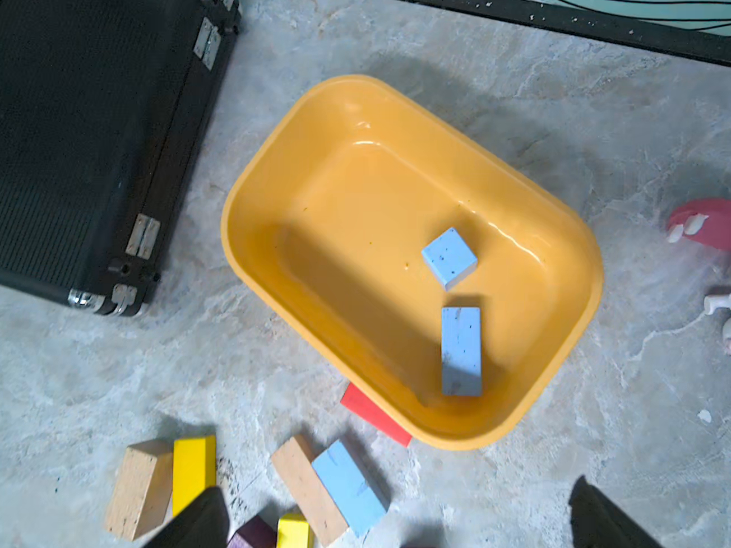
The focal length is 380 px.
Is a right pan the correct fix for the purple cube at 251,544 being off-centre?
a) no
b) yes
a
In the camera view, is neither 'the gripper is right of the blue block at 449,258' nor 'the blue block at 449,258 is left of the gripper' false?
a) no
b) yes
a
